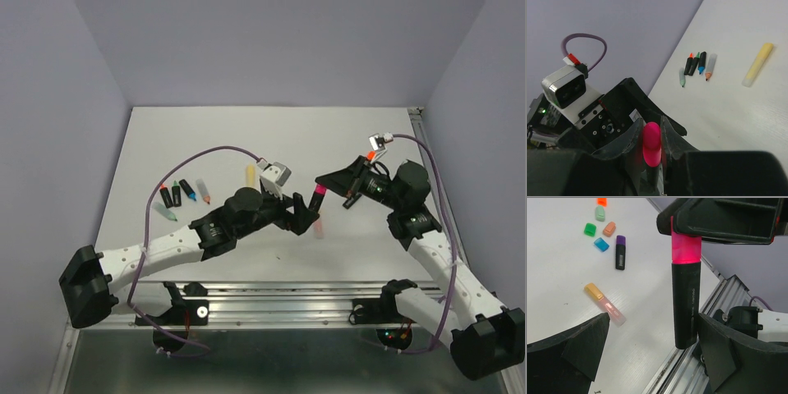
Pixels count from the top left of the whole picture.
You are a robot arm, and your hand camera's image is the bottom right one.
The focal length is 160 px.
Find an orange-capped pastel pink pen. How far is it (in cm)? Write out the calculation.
Position in the image: (604, 303)
Opposite edges: (586, 285), (622, 323)
Size in pixels = sqrt((622 - 586)^2 + (323 - 285)^2) = 52 px
True size ≈ 11.6 cm
Depth = focal length * true size / size in pixels = 160 * 11.6 / 52 = 35.7 cm
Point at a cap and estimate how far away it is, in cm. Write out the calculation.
Position in the image: (686, 247)
Opposite edges: (672, 240), (701, 239)
Size in pixels = sqrt((701 - 672)^2 + (240 - 239)^2) = 29 px
True size ≈ 2.2 cm
Depth = focal length * true size / size in pixels = 160 * 2.2 / 29 = 12.1 cm
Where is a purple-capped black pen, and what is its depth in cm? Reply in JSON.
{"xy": [620, 252], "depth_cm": 42.6}
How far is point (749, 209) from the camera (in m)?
0.117
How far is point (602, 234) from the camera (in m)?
0.440
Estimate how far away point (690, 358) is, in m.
0.419
